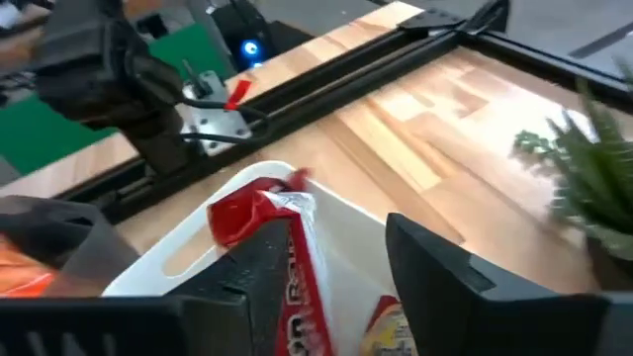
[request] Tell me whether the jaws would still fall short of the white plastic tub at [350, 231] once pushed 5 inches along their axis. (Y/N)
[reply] N
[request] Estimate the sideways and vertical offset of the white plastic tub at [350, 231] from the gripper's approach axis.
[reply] 0.4 inches to the right and 1.6 inches down
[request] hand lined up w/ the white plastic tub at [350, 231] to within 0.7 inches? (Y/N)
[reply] N
